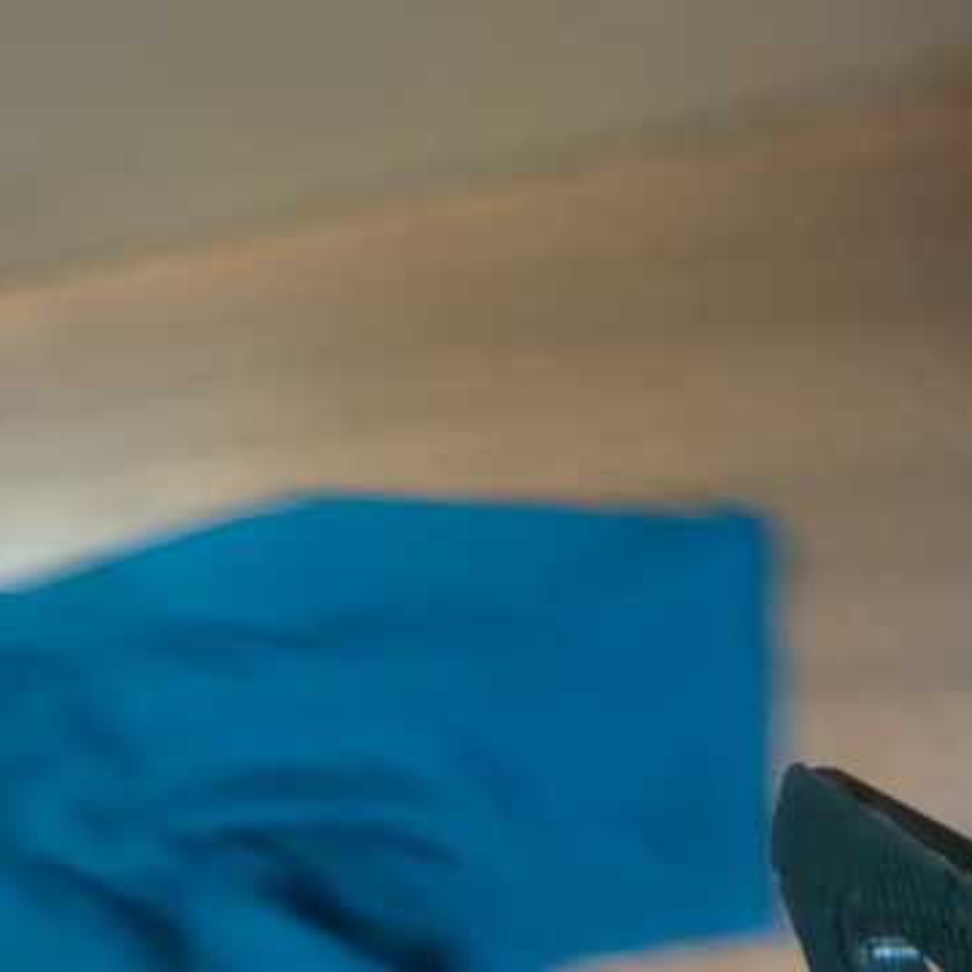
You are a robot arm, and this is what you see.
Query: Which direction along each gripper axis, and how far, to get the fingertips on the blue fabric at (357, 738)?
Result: 0.9 cm left, 19.3 cm down and 23.5 cm forward
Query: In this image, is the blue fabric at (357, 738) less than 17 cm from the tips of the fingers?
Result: No
